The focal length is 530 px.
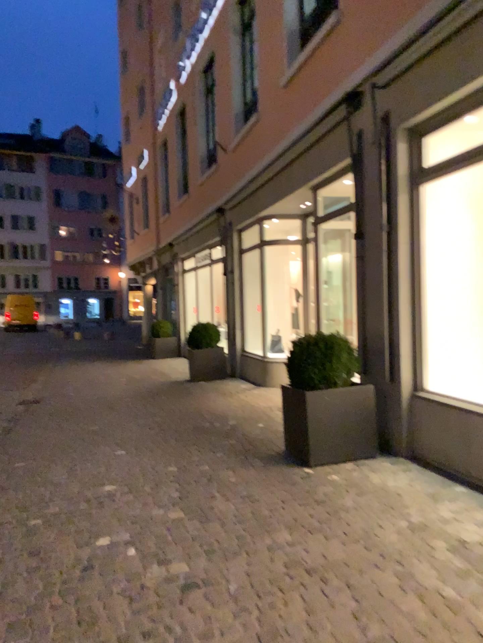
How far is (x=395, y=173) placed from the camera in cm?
425

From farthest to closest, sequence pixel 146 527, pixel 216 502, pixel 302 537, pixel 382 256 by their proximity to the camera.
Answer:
1. pixel 382 256
2. pixel 216 502
3. pixel 146 527
4. pixel 302 537

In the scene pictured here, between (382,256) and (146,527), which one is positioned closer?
(146,527)

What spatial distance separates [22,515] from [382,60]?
4.20 meters

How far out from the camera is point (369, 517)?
10.0 ft

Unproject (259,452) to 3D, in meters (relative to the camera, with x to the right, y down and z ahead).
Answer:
(0.16, 1.20, 4.58)

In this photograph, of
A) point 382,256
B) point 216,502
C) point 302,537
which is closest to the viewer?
point 302,537

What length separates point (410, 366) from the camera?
13.8 ft

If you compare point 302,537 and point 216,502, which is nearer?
point 302,537

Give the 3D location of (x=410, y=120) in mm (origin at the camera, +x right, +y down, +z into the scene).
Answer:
(1281, -1467, 3982)

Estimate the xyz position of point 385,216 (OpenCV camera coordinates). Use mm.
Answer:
(1212, -827, 4422)

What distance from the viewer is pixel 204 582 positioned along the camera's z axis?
247 centimetres

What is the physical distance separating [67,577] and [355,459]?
2.39 meters

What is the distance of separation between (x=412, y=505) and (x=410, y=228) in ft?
6.91

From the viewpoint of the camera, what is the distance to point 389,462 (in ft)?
13.4

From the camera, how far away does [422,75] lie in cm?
385

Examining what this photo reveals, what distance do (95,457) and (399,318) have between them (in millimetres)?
2888

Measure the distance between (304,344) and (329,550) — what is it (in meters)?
1.97

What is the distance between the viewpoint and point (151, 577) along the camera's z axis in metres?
2.55

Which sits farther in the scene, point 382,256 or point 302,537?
point 382,256

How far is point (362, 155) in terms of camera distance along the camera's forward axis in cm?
468

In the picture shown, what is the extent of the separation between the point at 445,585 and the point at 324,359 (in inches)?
84.4

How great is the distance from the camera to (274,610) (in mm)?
2219
